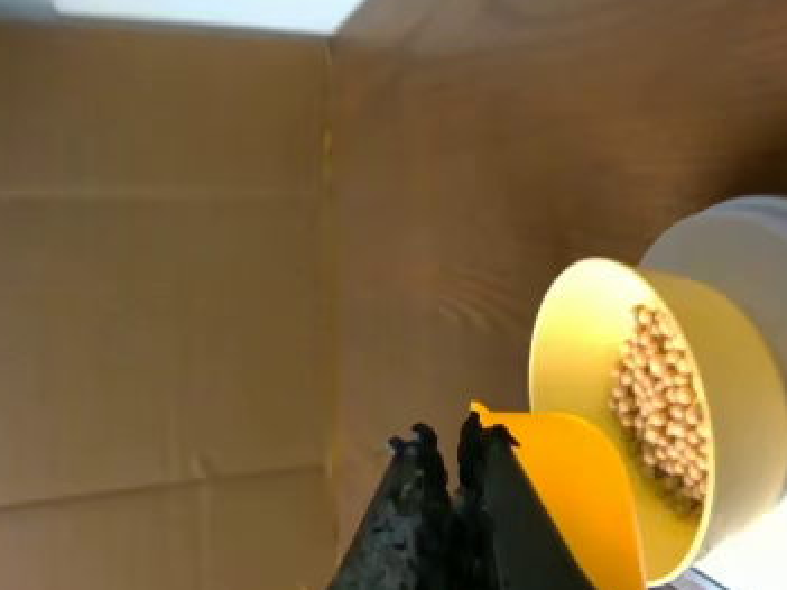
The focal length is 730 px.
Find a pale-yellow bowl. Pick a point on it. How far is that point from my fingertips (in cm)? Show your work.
Where the fingertips would meet: pixel (430, 499), depth ≈ 9.5 cm
Pale-yellow bowl: pixel (602, 288), depth ≈ 29.8 cm
Forward = object depth - fingertip depth = 29.8 - 9.5 = 20.3 cm
Right of the fingertips ≈ 7.0 cm
Down from the fingertips ≈ -1.2 cm
Total distance = √(forward² + right² + down²) = √(20.3² + 7.0² + (-1.2)²) = 21.5 cm
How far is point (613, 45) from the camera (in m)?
0.404
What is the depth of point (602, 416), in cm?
32.6
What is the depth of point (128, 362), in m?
0.927
